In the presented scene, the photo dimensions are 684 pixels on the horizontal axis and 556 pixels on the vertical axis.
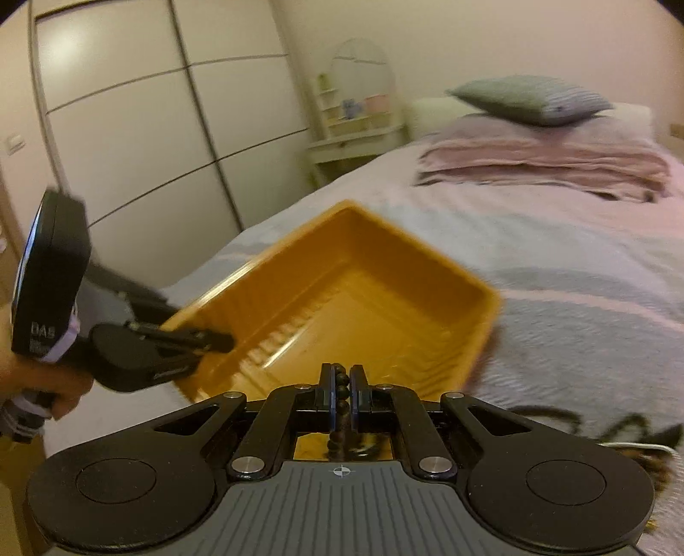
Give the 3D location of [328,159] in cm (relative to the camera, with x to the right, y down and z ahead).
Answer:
(-7.7, -88.3, 193.9)

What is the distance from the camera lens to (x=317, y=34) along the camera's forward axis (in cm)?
170.5

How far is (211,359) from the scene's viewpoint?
265 millimetres

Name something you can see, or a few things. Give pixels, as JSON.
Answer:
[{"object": "dark bead strand", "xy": [340, 391]}]

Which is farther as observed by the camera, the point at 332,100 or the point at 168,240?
the point at 332,100

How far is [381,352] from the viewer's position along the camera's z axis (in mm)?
317

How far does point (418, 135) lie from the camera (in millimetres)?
1660

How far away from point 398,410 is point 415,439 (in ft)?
0.049

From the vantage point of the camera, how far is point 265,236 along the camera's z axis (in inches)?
29.58

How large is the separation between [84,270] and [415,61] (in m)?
2.127

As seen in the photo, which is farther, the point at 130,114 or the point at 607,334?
the point at 130,114

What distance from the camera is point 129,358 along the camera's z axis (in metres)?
0.148

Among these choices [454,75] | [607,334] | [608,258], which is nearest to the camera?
[607,334]

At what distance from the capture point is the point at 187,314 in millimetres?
239

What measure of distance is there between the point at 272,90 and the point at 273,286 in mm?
2085

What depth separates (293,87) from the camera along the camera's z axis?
1.949 m

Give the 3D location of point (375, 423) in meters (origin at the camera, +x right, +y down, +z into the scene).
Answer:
(0.010, 0.037, 0.088)

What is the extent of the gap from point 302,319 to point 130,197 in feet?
4.770
